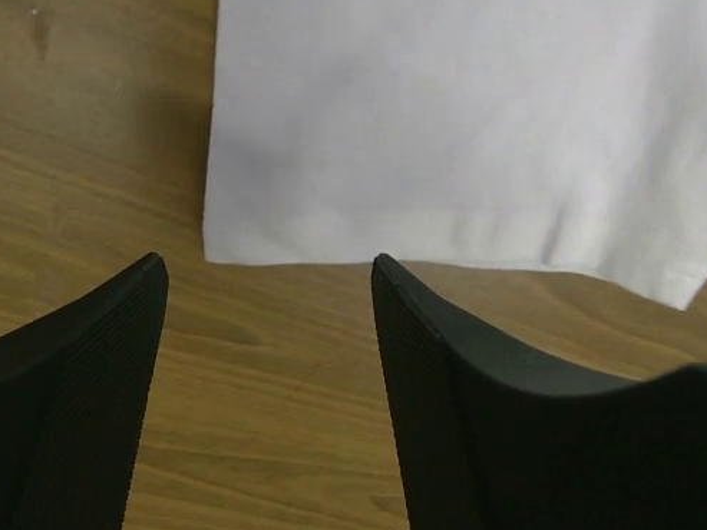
How far must the end effector move forward until its tips are level with the white cloth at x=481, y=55? Give it in cm. Reply in plain English.

Estimated 6.4 cm.

In which direction and by how much should the end effector translate sideways to align with the white cloth? Give it in cm. Reply in plain English.

Just about 6.6 cm to the right.

